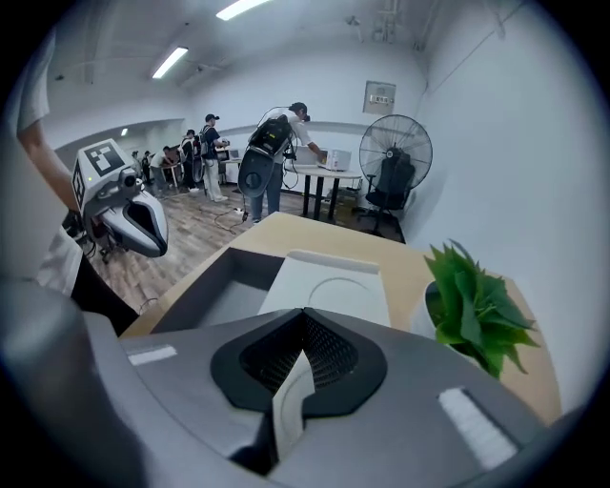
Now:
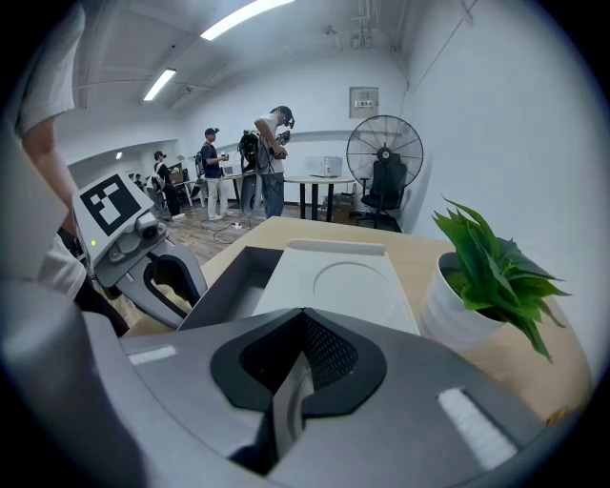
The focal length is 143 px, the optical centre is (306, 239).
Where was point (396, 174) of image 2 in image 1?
[404, 176]
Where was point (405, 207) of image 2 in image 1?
[409, 209]
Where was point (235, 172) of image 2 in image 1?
[241, 156]
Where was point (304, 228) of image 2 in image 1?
[305, 231]
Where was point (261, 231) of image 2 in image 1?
[264, 228]
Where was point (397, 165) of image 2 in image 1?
[406, 166]
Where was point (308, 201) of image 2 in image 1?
[312, 192]
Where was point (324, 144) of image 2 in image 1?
[334, 136]
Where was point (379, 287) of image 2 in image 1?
[368, 306]
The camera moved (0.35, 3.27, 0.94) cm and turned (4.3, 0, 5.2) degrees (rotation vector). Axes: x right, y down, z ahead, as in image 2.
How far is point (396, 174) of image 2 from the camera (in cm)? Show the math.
In image 1: (404, 176)
Lens distortion: too large to triangulate
Estimated depth ≈ 130.6 cm
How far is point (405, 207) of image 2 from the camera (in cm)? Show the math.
In image 1: (409, 209)
Lens distortion: too large to triangulate
Estimated depth ≈ 174.3 cm
